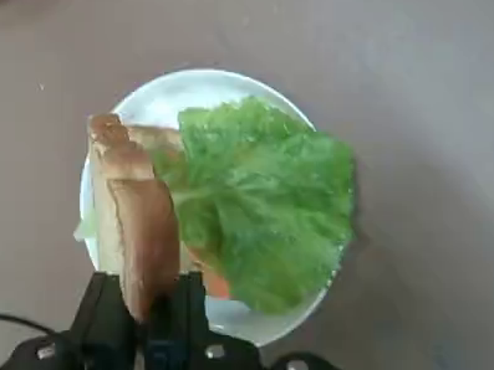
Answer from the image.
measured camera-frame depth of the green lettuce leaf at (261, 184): 27.3 centimeters
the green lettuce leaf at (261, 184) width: 10.9 centimeters
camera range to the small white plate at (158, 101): 33.5 centimeters
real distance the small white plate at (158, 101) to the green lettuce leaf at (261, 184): 10.2 centimeters
